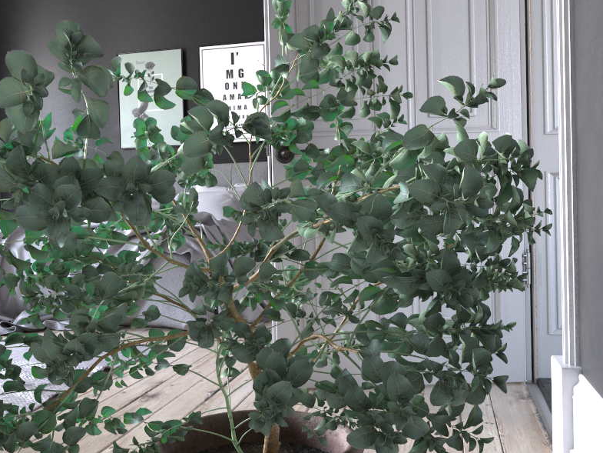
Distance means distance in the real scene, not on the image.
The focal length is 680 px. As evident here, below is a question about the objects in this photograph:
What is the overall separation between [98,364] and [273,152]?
1.45 metres

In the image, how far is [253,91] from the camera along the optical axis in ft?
3.78

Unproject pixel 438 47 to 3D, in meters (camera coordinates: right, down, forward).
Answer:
(0.57, -0.75, 2.89)

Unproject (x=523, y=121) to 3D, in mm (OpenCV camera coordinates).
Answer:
(938, -446, 2930)

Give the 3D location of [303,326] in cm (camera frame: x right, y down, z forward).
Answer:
(1, 42, 288)

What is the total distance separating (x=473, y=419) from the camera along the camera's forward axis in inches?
29.8

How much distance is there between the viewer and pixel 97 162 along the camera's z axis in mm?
799

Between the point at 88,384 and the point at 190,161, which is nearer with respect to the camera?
the point at 190,161

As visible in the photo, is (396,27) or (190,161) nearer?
(190,161)

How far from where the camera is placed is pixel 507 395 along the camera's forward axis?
2.73 m

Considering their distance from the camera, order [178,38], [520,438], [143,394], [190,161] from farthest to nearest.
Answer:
[178,38], [143,394], [520,438], [190,161]

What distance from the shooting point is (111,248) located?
4.70 metres

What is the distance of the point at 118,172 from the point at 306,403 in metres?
0.53

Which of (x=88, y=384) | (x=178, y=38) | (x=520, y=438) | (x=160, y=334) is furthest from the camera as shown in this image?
(x=178, y=38)

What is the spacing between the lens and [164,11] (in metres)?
7.51

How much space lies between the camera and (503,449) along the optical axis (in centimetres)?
213

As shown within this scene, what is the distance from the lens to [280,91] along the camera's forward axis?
3.62ft

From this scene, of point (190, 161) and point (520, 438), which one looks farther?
point (520, 438)

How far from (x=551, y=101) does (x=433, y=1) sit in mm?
655

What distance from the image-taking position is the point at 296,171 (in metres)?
1.12

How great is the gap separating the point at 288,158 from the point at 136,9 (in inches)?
217

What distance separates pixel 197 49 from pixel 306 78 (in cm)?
658

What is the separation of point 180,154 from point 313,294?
19.1 inches
